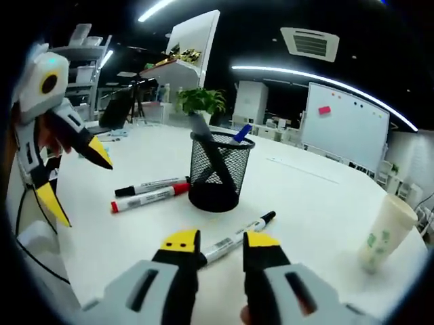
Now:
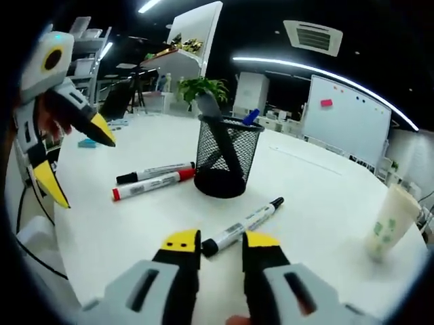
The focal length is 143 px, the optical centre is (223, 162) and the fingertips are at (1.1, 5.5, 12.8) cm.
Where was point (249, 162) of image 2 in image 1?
[241, 177]
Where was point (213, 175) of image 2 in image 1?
[207, 189]
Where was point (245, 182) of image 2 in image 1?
[238, 196]
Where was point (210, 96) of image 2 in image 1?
[199, 116]
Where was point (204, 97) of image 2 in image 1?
[194, 117]
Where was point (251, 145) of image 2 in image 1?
[242, 162]
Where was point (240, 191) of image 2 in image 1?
[233, 204]
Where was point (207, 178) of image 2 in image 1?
[201, 192]
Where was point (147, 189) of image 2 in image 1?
[143, 202]
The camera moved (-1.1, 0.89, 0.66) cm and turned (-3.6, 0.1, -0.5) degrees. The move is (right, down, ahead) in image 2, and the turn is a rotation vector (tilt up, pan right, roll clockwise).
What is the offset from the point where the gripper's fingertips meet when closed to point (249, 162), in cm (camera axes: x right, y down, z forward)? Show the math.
Match in image 1: (241, 177)
Lens distortion: small
Corrected for the turn = (241, 177) rotated by (3.6, -0.1, 0.5) degrees = (241, 168)
Shift in x = 241 − 249 = -8 px, too small to triangulate
Depth ≈ 18.5 cm
Right of the camera = (x − centre x) × depth / focal length = (249 − 223) × 18.5 / 143 = 3.4 cm
Down from the camera = (y − centre y) × depth / focal length = (162 − 162) × 18.5 / 143 = 0.0 cm
From the fingertips = (right, down, depth) − fingertips = (3.4, 0.0, 18.5) − (1.1, 5.5, 12.8) = (2.3, -5.5, 5.7) cm
Would closing now pinch that exact spot? no
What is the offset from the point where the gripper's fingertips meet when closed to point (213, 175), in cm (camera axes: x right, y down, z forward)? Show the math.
Match in image 1: (207, 189)
Lens distortion: small
Corrected for the turn = (207, 189) rotated by (3.6, -0.1, 0.5) degrees = (207, 180)
Shift in x = 207 − 213 = -6 px, too small to triangulate
Depth ≈ 17.5 cm
Right of the camera = (x − centre x) × depth / focal length = (213 − 223) × 17.5 / 143 = -1.2 cm
Down from the camera = (y − centre y) × depth / focal length = (175 − 162) × 17.5 / 143 = 1.6 cm
From the fingertips = (right, down, depth) − fingertips = (-1.2, 1.6, 17.5) − (1.1, 5.5, 12.8) = (-2.3, -3.9, 4.7) cm
Would closing now pinch that exact spot? no
